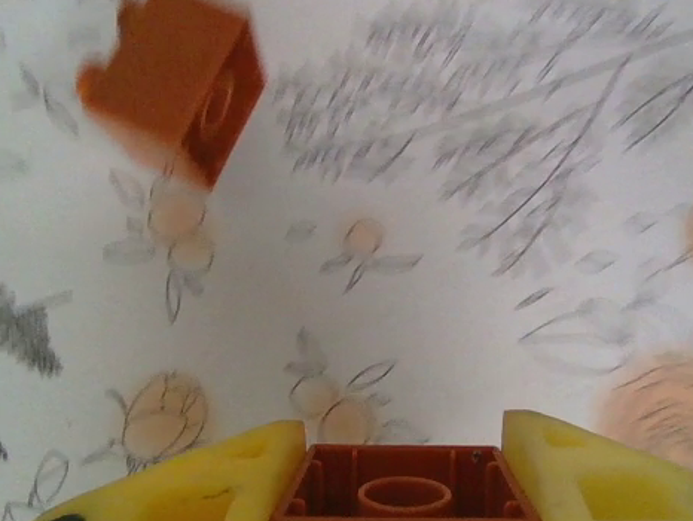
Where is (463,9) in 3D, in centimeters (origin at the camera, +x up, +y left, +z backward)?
(6.6, -3.1, -14.7)

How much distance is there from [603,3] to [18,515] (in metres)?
0.184

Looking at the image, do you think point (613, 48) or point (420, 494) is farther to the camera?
point (613, 48)

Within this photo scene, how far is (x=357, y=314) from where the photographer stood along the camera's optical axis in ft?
0.439

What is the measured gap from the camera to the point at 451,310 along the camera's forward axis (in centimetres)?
13.4

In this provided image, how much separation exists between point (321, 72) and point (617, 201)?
8.1 cm

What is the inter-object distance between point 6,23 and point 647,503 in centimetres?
16.5

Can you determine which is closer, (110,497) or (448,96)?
(110,497)

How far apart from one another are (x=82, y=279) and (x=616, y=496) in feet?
0.376

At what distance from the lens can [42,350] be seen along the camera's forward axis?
0.131 meters

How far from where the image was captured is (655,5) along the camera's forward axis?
0.487ft

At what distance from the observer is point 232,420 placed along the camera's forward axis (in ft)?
0.425

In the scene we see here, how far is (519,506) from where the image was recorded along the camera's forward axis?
6.8cm

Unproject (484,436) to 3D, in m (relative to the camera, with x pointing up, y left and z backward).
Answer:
(-0.040, -0.031, -0.130)

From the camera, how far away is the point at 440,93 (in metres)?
0.143

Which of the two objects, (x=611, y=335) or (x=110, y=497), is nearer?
(x=110, y=497)

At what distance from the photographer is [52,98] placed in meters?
0.140

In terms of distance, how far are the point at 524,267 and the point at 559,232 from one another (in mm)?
13

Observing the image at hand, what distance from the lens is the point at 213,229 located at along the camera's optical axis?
0.447 ft

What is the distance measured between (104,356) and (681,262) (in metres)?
0.137

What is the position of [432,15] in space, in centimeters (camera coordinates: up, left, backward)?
(6.4, -2.2, -14.6)
